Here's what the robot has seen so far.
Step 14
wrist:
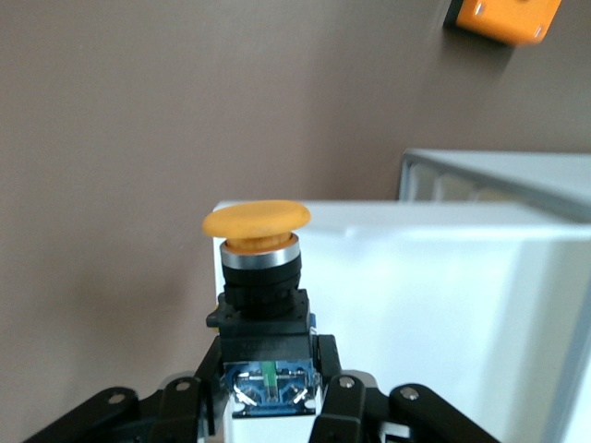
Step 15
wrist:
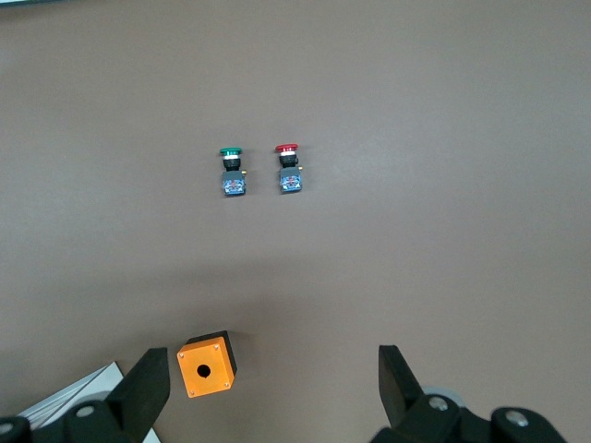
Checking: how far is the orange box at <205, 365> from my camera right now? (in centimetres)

59

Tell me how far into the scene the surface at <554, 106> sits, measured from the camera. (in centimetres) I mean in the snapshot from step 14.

43

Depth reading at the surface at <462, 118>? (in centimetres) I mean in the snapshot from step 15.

61

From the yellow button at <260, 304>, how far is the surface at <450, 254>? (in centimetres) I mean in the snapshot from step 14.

17

